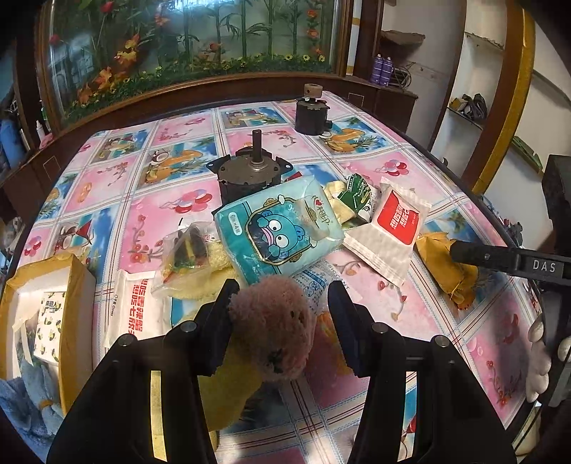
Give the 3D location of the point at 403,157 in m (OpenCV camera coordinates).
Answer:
(0.204, -0.129, 0.317)

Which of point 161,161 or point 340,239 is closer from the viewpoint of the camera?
point 340,239

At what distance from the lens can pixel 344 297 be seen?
0.326 feet

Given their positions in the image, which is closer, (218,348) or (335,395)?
(218,348)

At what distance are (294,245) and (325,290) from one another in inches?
1.58

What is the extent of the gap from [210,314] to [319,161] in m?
0.277

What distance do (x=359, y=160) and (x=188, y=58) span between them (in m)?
1.152

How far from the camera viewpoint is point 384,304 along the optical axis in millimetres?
168

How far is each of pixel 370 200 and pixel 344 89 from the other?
1.286 m

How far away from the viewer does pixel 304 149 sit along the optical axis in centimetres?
33.4

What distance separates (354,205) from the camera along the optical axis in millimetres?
221

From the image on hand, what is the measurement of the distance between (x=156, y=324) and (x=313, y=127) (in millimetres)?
376

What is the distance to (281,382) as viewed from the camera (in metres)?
0.127

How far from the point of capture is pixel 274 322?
94 mm

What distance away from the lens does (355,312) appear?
0.289 feet

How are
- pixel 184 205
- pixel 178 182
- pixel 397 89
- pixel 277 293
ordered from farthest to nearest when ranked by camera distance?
pixel 397 89 → pixel 178 182 → pixel 184 205 → pixel 277 293

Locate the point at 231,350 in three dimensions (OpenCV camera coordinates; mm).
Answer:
(-25, 58, 96)

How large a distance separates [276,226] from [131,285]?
0.141m

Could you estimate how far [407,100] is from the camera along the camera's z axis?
1149 mm

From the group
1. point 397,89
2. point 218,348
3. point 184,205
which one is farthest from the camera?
point 397,89

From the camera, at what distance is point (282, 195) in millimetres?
138

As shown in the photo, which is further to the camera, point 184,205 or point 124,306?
point 184,205

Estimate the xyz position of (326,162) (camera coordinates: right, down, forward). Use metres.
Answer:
(0.065, -0.105, 0.308)
